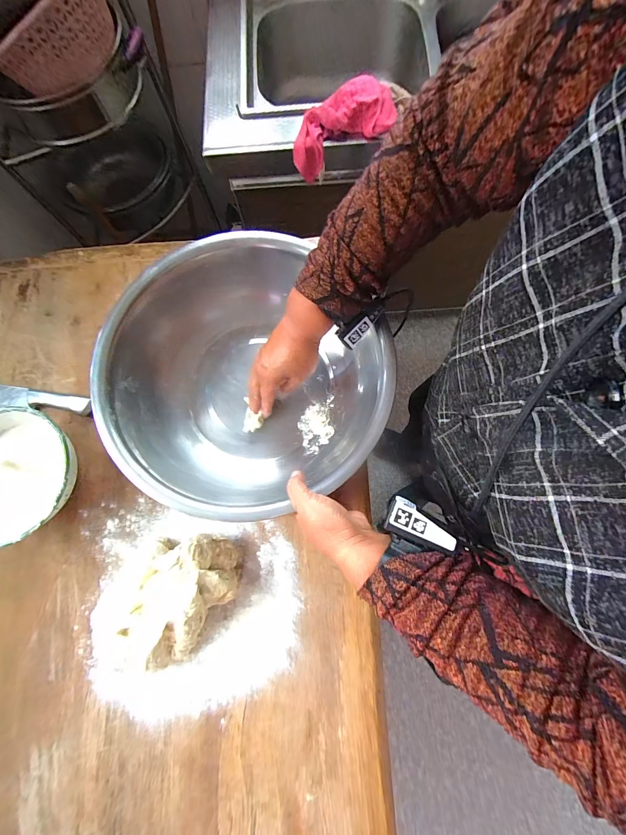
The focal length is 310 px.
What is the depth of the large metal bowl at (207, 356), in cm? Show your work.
Opposite edges: (89, 375), (397, 375)
Physical size ≈ 44.9 cm
Size in pixels = 397 − 89 = 308 px
Depth = focal length × physical size ÷ size in pixels = 310 × 44.9 ÷ 308 = 45.2 cm
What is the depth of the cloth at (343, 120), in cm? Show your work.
Opposite edges: (293, 156), (392, 91)
Physical size ≈ 22.8 cm
Size in pixels = √((392 − 293)² + (156 − 91)²) = 118 px
Depth = focal length × physical size ÷ size in pixels = 310 × 22.8 ÷ 118 = 59.9 cm
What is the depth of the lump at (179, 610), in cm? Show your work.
Opposite edges: (217, 536), (146, 670)
Physical size ≈ 19.8 cm
Size in pixels = √((217 − 146)² + (670 − 536)²) = 152 px
Depth = focal length × physical size ÷ size in pixels = 310 × 19.8 ÷ 152 = 40.4 cm
